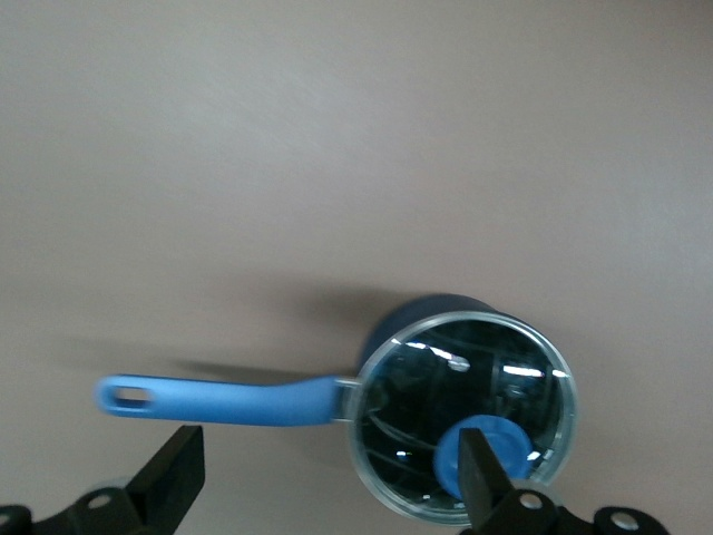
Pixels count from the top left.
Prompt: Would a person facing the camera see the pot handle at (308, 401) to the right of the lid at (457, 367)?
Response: yes

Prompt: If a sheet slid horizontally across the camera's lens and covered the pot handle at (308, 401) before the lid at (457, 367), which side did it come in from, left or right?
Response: left

